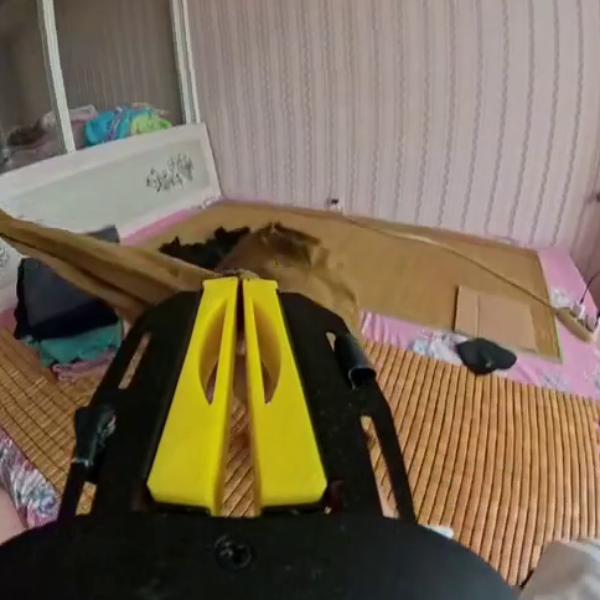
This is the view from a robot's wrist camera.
Comparing the spot at pixel (429, 283) and the spot at pixel (444, 154), the smaller distance from the camera belongs to the spot at pixel (429, 283).
Along the camera's viewing axis, the spot at pixel (372, 71) is 1.65 m out.
When the spot at pixel (327, 20) and the spot at pixel (179, 197) are compared by camera distance, the farther is the spot at pixel (179, 197).
